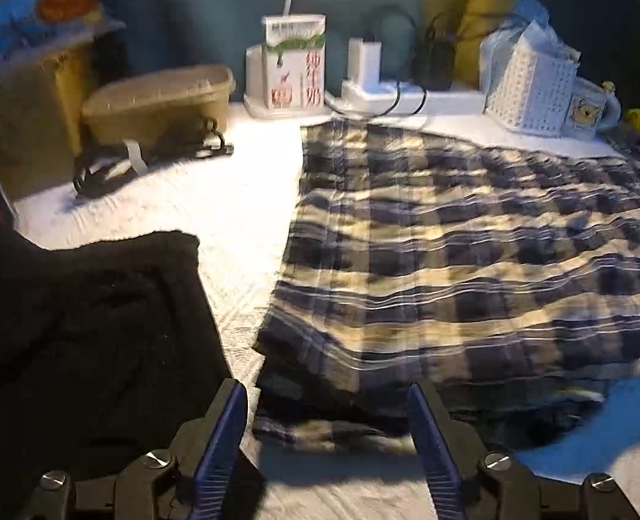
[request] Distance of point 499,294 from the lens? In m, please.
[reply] I'd say 0.170 m.
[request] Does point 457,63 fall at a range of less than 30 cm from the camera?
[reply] no
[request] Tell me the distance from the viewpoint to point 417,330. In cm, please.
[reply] Looks like 16.1 cm.
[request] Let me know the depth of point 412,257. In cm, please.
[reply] 20.3 cm from the camera.
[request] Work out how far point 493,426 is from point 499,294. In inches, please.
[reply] My estimate is 2.6 in.
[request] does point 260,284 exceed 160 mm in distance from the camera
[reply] yes
